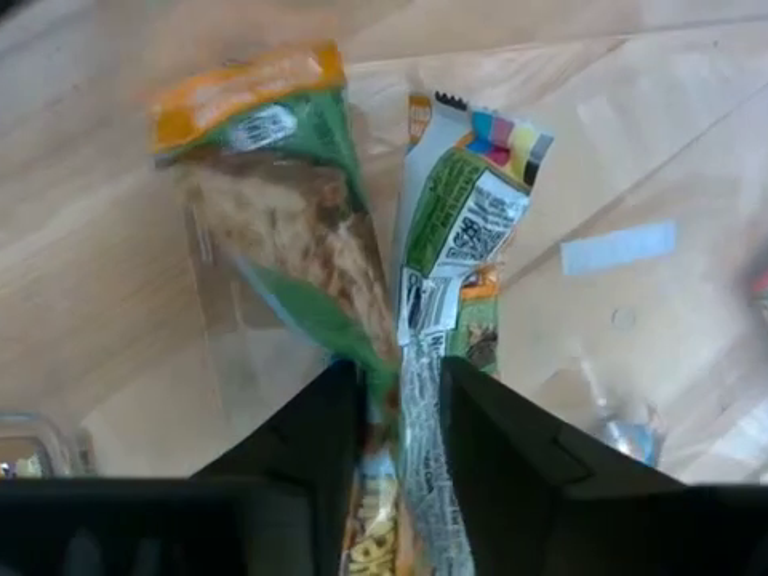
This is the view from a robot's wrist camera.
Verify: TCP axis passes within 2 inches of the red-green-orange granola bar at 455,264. Yes.
